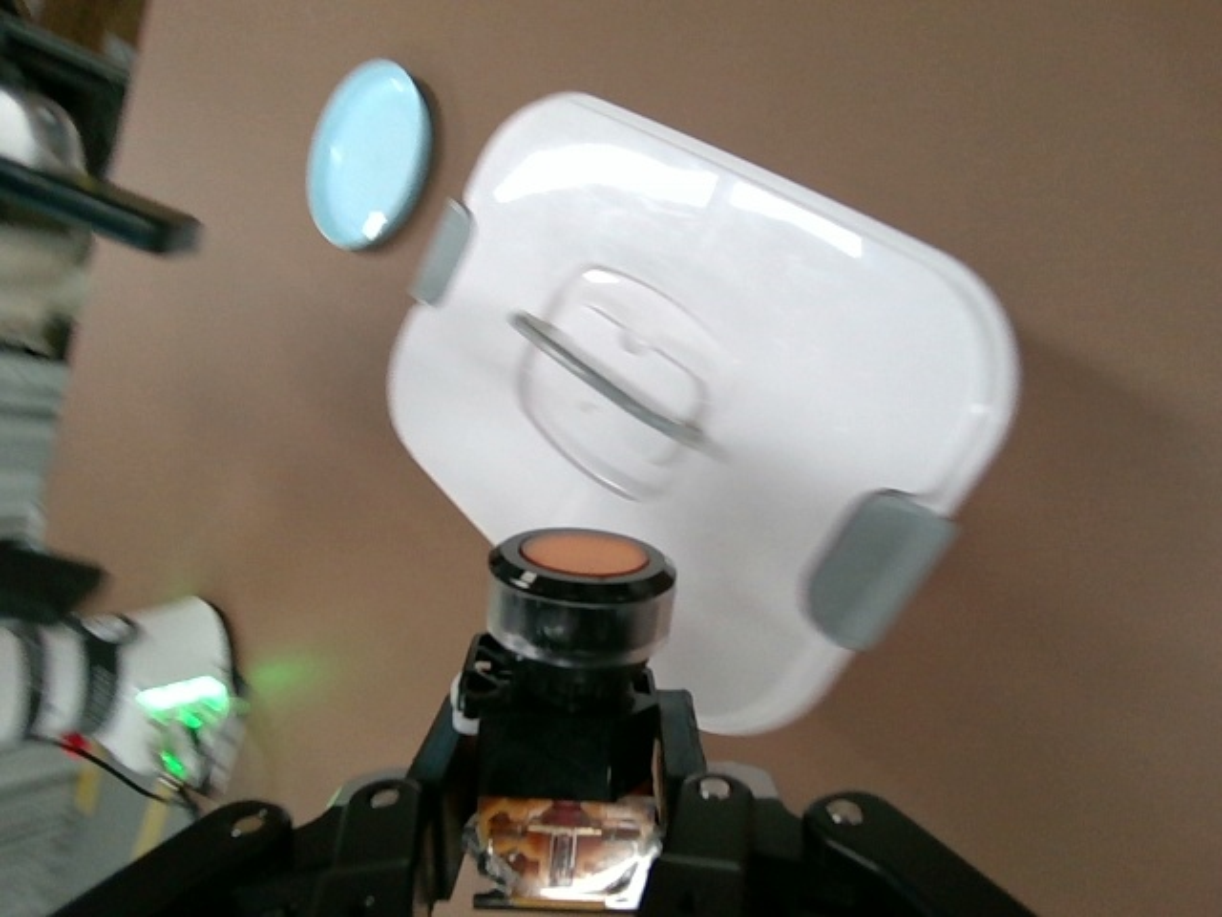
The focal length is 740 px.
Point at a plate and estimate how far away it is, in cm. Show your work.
Pixel: (371, 148)
Edge pixels: (351, 249), (388, 62)
Size in the image = sqrt((388 - 351)^2 + (249 - 62)^2) = 191 px
True size: about 18.2 cm
Depth = focal length * true size / size in the image = 740 * 18.2 / 191 = 70.5 cm
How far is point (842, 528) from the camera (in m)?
0.297
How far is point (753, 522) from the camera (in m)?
0.324
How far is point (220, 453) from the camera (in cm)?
89.3
